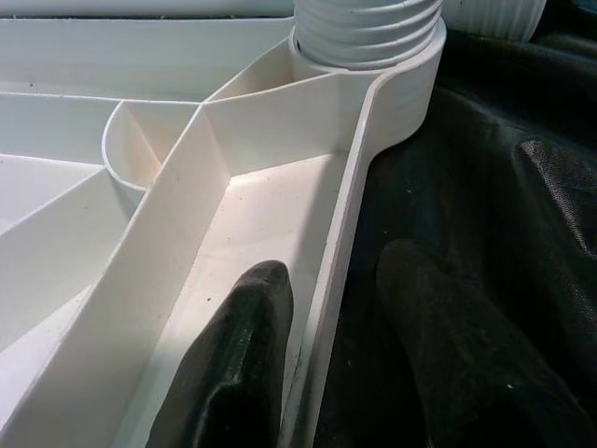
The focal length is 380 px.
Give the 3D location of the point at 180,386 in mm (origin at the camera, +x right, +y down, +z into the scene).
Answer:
(-20, 26, 62)

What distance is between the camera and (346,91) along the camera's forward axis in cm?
13.2

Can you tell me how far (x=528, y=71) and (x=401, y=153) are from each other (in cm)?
5.8

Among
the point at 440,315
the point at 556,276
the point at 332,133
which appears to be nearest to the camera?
the point at 440,315

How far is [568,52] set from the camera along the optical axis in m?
0.14

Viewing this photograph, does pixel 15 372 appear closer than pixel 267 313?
No

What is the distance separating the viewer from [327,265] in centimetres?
7.6

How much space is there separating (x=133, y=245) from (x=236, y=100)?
6.4cm

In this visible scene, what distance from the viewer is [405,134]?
0.14 m

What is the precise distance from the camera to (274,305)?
0.08 metres

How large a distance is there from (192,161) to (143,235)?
3.7cm

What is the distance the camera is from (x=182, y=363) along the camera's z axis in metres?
0.07

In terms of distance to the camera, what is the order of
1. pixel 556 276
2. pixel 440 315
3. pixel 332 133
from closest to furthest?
pixel 440 315, pixel 556 276, pixel 332 133

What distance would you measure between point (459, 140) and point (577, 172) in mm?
39

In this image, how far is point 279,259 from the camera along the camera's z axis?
132 millimetres

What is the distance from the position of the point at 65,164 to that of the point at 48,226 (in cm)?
7.1

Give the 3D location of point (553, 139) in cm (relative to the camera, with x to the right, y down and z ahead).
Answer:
(9.0, -3.0, 13.5)

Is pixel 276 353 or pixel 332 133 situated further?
pixel 332 133

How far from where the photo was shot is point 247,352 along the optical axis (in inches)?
2.47

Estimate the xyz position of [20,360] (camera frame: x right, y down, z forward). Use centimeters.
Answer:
(-9.1, 4.4, 12.4)

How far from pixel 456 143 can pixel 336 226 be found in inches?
3.29

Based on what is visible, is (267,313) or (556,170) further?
(556,170)

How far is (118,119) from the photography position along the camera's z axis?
14.6cm
